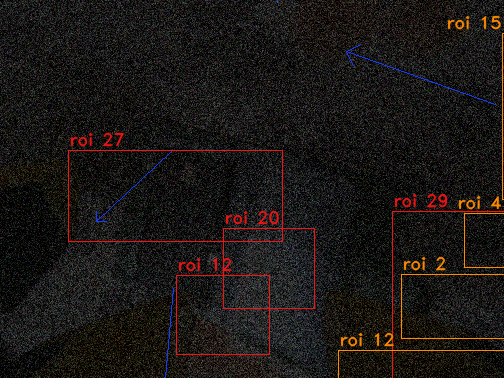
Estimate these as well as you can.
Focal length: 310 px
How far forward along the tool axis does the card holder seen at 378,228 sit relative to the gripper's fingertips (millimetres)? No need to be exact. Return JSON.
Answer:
{"result_mm": 52}
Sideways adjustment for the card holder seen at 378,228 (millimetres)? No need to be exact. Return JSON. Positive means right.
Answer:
{"right_mm": 57}
